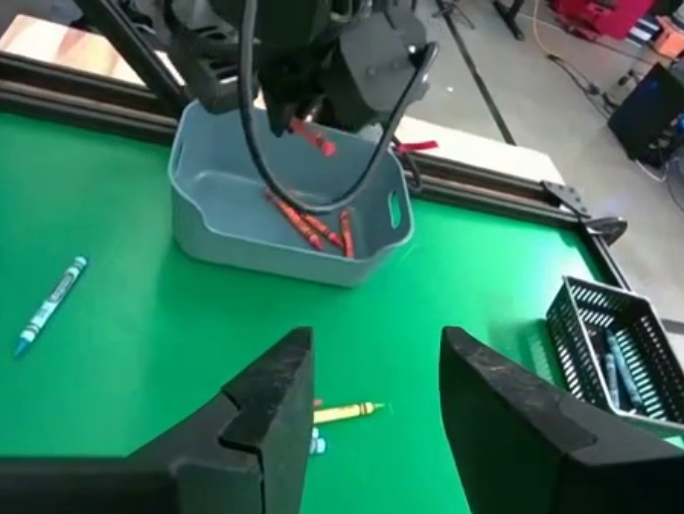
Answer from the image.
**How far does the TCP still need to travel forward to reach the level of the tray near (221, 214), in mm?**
Roughly 359 millimeters.

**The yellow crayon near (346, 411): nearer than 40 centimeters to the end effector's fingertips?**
Yes.

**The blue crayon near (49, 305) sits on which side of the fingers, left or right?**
Left.

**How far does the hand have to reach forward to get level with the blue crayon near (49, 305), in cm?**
Roughly 21.8 centimeters.

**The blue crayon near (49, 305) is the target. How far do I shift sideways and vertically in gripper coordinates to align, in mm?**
Left 213 millimeters and down 87 millimeters.

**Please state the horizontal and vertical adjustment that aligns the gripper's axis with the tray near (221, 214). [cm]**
Left 12.2 centimeters and down 5.8 centimeters.

